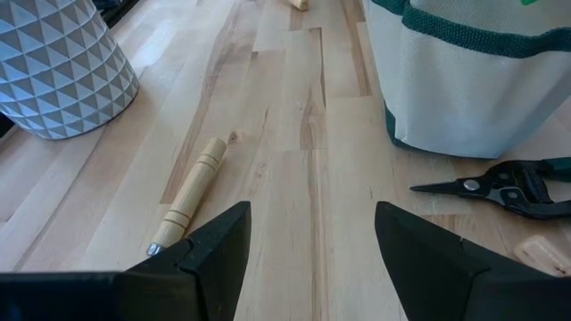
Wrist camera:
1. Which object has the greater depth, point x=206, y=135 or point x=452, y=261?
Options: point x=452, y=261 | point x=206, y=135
point x=206, y=135
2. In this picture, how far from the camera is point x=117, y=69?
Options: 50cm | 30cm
30cm
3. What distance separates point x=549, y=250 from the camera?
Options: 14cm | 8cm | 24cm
14cm
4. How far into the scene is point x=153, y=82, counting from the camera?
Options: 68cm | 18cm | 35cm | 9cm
35cm
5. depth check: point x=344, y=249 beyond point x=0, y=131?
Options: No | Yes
No
